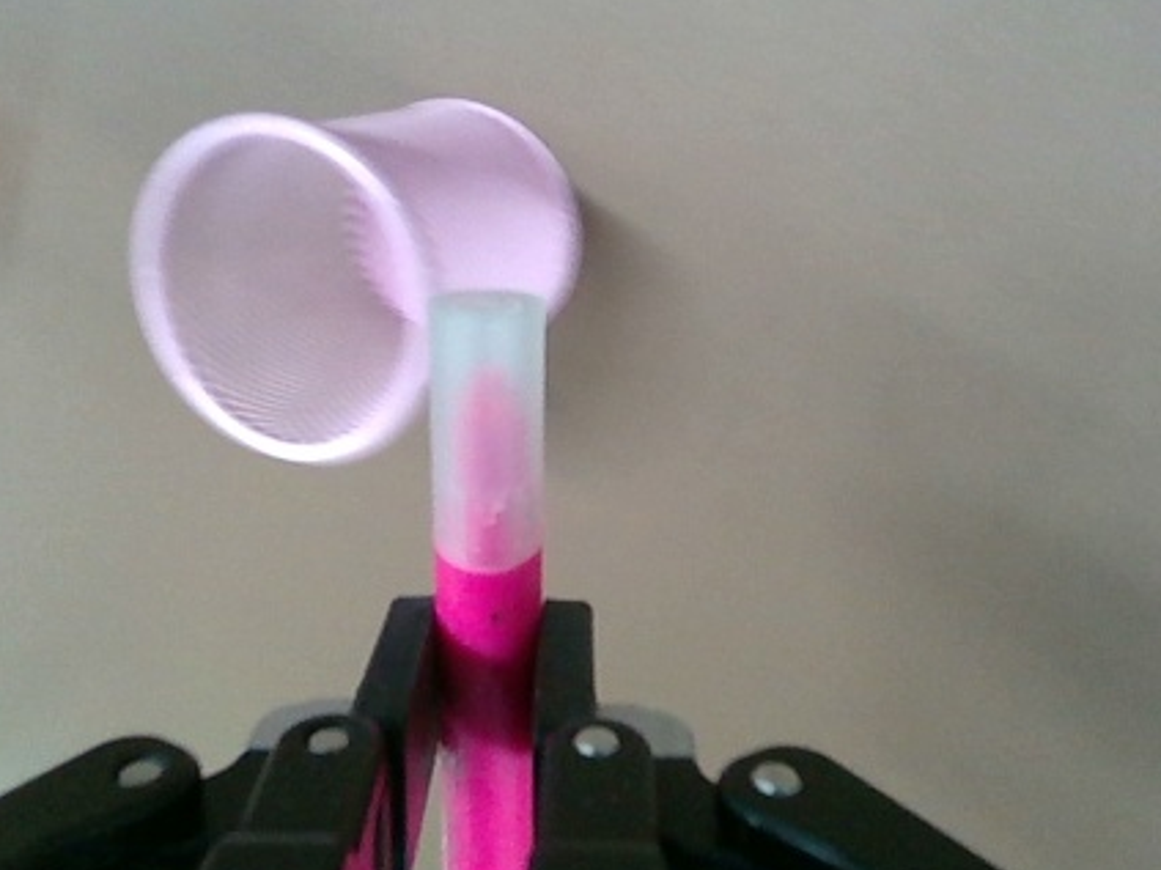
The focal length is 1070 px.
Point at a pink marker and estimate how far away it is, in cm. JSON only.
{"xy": [487, 336], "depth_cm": 13.5}
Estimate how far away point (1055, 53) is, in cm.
26.9
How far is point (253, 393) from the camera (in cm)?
30.1
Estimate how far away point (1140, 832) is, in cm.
31.1
